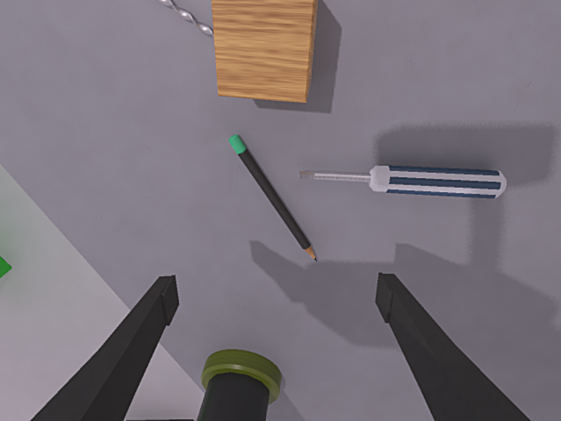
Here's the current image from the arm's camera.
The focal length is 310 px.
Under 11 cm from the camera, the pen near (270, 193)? no
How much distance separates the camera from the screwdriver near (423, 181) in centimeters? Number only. 18.2
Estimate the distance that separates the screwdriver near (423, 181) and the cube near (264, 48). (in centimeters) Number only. 11.5
